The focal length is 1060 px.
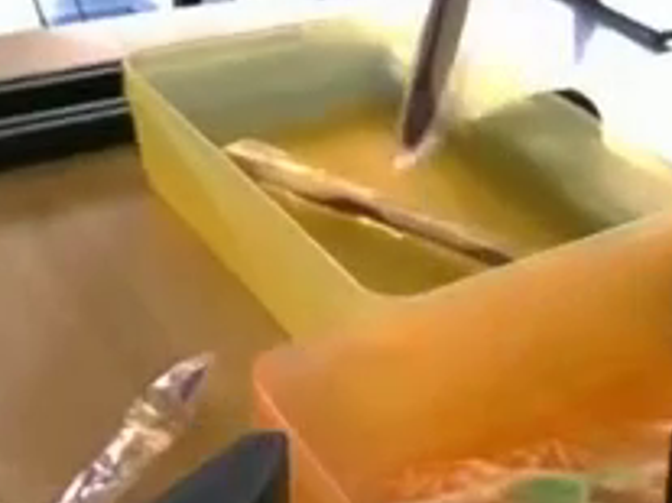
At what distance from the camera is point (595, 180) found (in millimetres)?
535

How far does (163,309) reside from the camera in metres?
0.479

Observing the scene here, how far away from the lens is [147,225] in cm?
53.9

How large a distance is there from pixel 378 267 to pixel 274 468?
1.379 feet

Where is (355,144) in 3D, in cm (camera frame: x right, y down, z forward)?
(1.3, -6.2, 61.8)

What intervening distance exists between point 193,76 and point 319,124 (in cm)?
8.5

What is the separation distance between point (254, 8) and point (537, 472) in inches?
19.27

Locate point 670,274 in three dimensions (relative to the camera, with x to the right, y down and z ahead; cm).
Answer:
(14.6, 1.0, 44.9)

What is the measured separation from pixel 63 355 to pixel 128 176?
0.154 metres

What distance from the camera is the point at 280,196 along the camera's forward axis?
560 mm

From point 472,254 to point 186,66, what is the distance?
0.194m

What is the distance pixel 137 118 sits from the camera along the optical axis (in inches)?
21.82

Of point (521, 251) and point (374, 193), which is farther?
point (374, 193)

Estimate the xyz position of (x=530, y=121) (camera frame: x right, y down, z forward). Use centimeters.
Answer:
(10.9, -7.2, 57.9)

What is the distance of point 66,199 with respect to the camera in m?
0.556

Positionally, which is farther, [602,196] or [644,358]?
[602,196]

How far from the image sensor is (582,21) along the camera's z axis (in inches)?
126.40

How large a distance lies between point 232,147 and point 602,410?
262 mm

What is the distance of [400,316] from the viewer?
0.378 meters

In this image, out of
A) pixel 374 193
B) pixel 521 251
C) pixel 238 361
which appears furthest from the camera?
pixel 374 193

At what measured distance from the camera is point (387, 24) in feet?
2.149

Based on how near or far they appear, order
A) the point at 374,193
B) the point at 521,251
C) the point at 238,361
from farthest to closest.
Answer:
the point at 374,193
the point at 521,251
the point at 238,361
